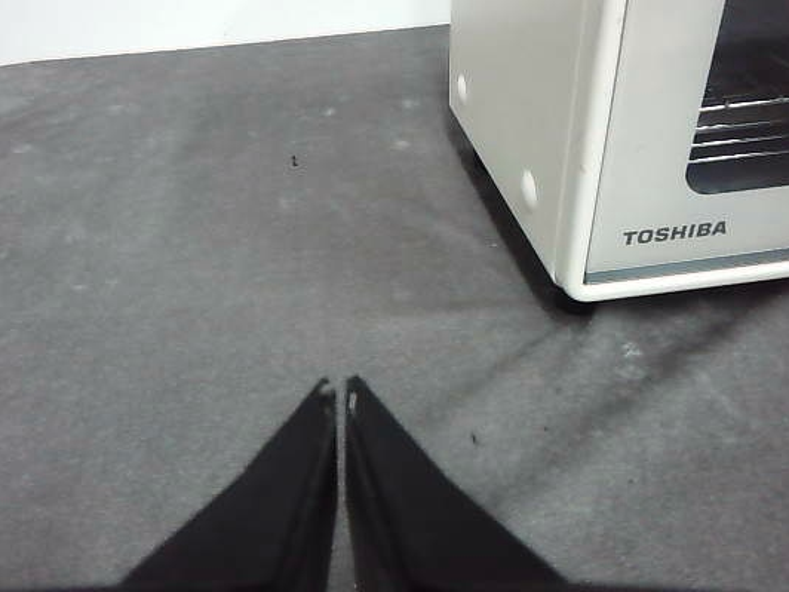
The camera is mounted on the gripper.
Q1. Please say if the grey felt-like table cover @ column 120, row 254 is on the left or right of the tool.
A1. Left.

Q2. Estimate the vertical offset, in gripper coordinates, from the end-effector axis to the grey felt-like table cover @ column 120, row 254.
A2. Down: 6.9 cm.

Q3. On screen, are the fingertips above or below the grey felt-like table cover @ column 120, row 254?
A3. Below.

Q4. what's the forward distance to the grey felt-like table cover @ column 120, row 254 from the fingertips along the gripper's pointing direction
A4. 23.4 cm.

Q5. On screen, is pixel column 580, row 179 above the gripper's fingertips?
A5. Yes.

